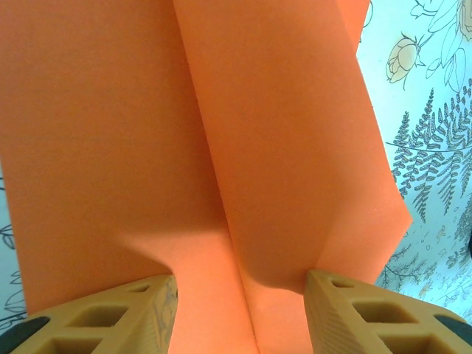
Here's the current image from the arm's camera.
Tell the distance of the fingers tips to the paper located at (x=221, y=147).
1.8 in
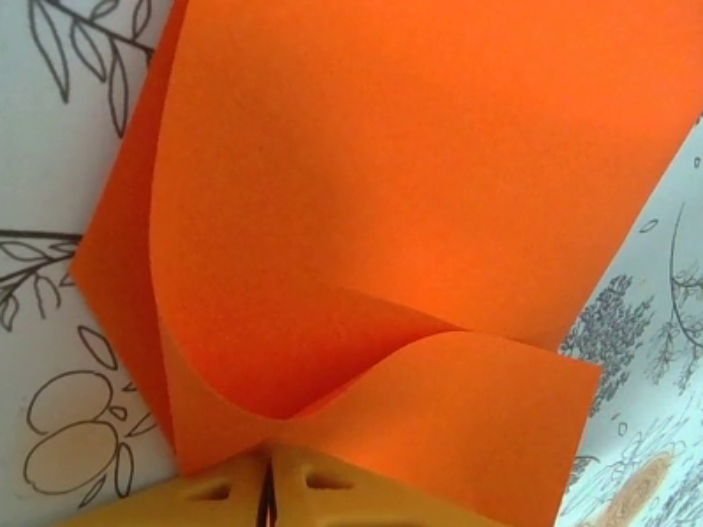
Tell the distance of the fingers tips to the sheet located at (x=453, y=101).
2.2 in
